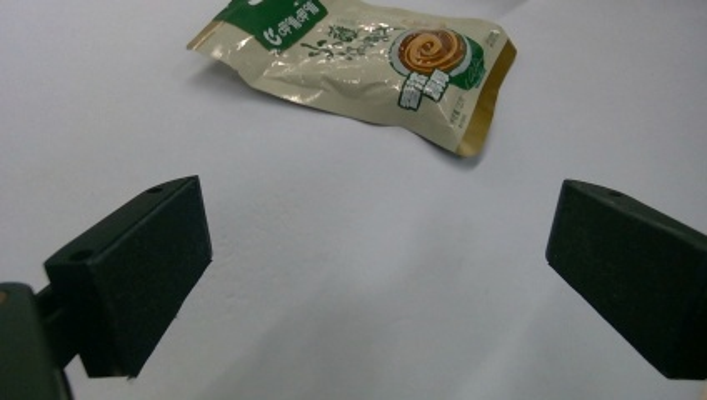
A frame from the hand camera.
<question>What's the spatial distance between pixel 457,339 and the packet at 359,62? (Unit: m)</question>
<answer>0.15</answer>
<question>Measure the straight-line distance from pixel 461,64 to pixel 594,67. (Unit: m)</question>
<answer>0.10</answer>
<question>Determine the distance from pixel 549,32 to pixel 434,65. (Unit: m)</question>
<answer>0.12</answer>
